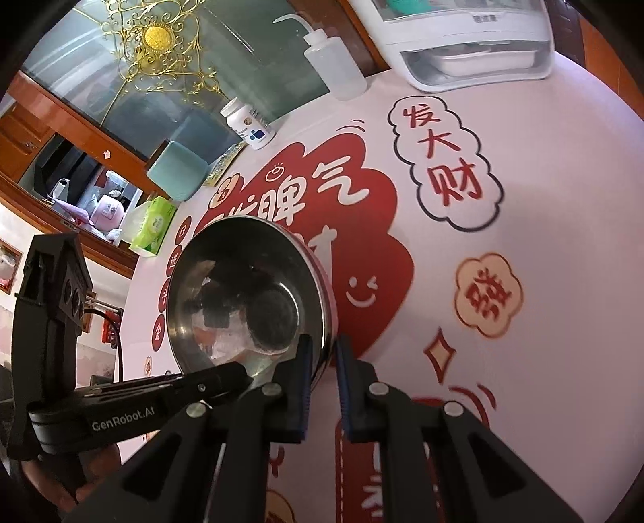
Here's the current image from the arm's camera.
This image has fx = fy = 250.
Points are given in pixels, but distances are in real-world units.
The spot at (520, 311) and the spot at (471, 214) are 8.2 cm apart.
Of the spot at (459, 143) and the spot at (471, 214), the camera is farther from the spot at (459, 143).
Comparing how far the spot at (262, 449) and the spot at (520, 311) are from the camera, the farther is the spot at (520, 311).
